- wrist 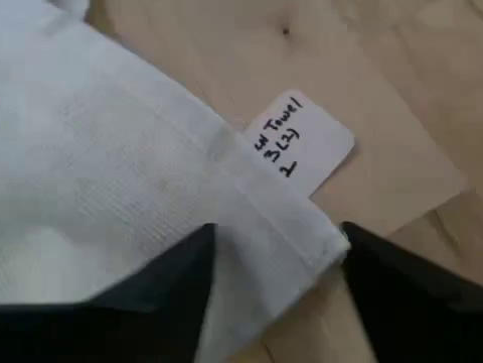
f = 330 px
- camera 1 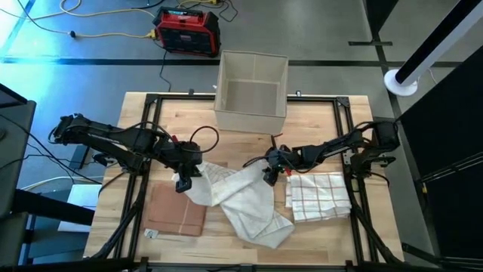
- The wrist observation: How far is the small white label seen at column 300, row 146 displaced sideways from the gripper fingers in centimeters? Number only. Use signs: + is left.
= -0.8
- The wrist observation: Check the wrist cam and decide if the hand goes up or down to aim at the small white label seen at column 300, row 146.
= up
